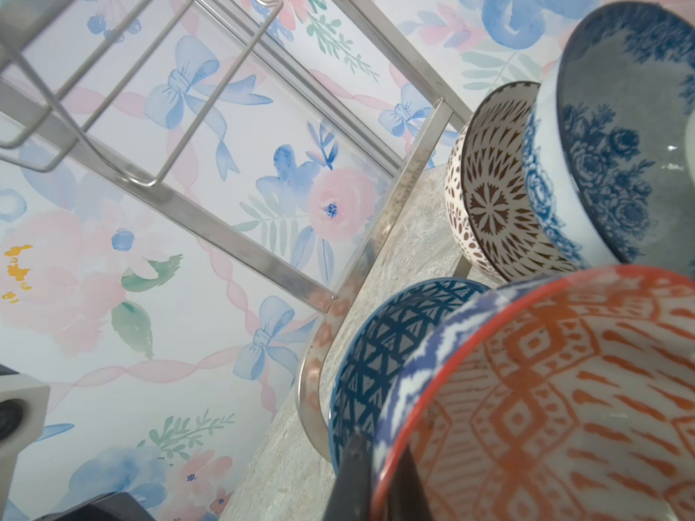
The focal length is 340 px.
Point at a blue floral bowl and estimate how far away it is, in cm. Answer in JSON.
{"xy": [393, 332], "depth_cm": 15.7}
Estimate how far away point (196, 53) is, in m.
0.534
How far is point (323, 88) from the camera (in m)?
0.593
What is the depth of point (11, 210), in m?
0.444
